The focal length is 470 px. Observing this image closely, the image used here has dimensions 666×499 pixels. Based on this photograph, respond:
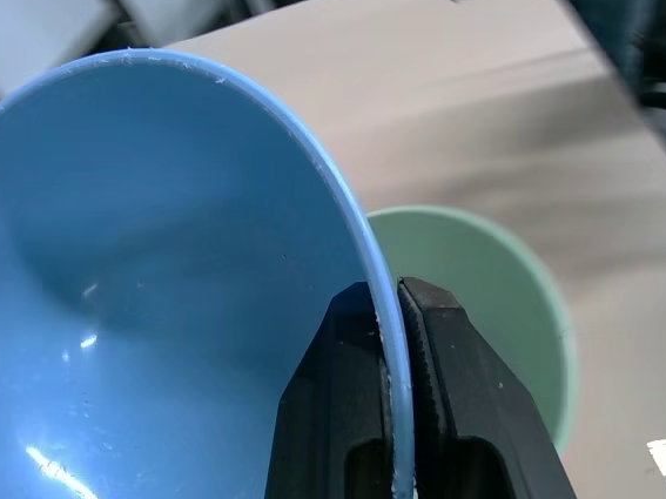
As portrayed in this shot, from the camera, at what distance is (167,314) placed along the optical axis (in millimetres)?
138

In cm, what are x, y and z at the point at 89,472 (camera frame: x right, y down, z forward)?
(-7.0, 6.4, 13.2)

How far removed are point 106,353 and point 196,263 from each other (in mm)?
43

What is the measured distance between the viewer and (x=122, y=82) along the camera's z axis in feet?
0.308

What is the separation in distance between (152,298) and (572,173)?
265mm

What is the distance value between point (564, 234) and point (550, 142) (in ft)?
0.276

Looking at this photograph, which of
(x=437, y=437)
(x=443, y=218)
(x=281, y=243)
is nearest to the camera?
(x=437, y=437)

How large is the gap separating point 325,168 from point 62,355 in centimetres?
11.4

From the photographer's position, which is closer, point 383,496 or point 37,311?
point 383,496

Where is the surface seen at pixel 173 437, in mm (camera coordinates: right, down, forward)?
(-45, 53, 131)

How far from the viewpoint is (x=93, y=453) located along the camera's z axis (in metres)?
0.134

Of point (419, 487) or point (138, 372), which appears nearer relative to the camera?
point (419, 487)

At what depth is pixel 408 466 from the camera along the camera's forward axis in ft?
0.206

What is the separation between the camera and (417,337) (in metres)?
0.069

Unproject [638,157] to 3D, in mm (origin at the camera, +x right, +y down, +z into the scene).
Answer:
(191, -57, 284)

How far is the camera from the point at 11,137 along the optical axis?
10.9 cm

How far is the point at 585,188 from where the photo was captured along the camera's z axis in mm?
281

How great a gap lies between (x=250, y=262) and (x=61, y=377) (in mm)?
72

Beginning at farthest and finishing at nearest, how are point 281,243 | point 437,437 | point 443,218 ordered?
point 443,218 → point 281,243 → point 437,437

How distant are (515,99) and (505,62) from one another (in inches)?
2.09

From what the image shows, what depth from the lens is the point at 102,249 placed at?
138 millimetres

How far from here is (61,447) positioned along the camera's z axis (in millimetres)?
134

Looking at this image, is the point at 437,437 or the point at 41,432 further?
the point at 41,432
